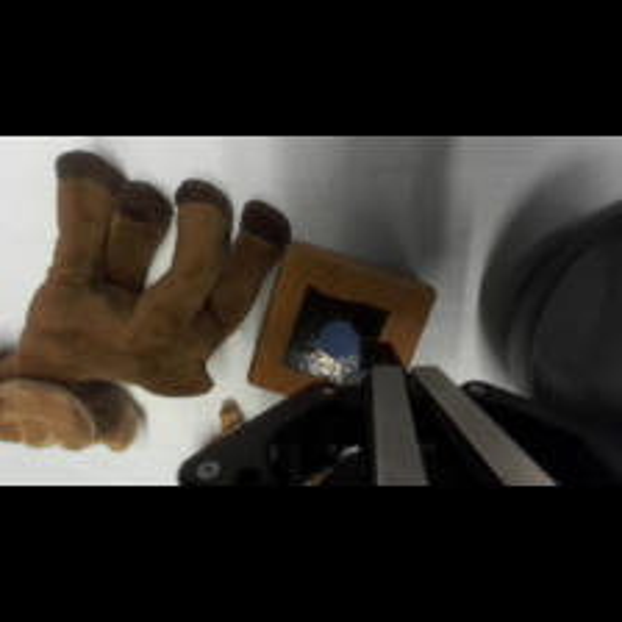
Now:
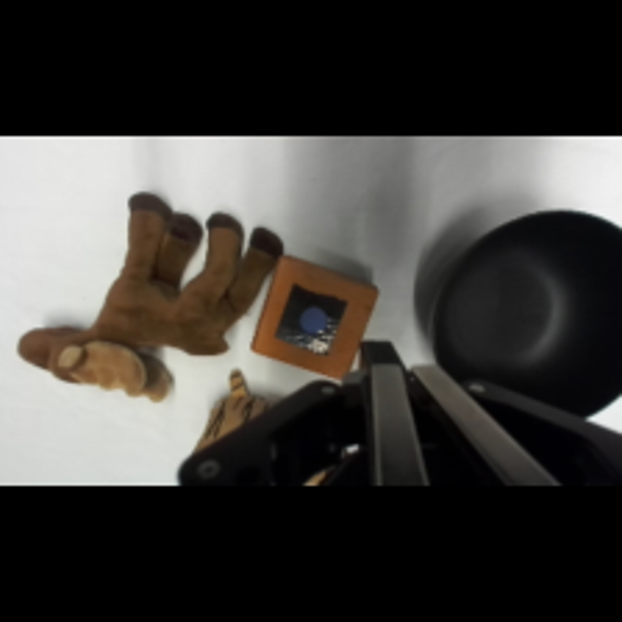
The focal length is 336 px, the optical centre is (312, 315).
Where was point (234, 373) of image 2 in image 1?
[228, 406]
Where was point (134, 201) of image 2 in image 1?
[63, 163]
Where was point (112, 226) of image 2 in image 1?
[41, 204]
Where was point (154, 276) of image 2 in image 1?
[102, 277]
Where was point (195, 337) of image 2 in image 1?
[161, 372]
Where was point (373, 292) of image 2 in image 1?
[427, 296]
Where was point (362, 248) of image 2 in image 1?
[406, 229]
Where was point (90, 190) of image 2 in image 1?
[3, 150]
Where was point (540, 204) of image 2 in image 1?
out of view
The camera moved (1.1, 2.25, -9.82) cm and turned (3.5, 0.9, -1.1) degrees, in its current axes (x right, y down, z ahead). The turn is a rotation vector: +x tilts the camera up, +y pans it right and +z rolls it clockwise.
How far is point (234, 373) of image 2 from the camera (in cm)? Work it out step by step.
In image 1: (228, 406)
Lens distortion: small
Corrected for the turn = (228, 406) rotated by (-3.5, -0.9, 1.1) degrees = (219, 427)
Shift in y = 427 - 373 = 54 px
Pixels from centre = 427 - 315 = 112 px
Depth = (focal length * move down - pixels from centre * move ahead) / shift = (336 * 2.25 - 112 * (-9.82)) / 54 = (756 - (-1099.84)) / 54 = 1855.84 / 54 = 34.4 cm
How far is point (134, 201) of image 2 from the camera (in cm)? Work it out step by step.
In image 1: (63, 163)
Lens distortion: small
Corrected for the turn = (63, 163) rotated by (-3.5, -0.9, 1.1) degrees = (64, 181)
Shift in x = 64 - 134 = -70 px
Pixels from centre = 64 - 312 = -248 px
Depth = (focal length * move right - pixels from centre * move ahead) / shift = (336 * 1.1 - (-248) * (-9.82)) / (-70) = (369.6 - 2435.36) / (-70) = -2065.76 / (-70) = 29.5 cm
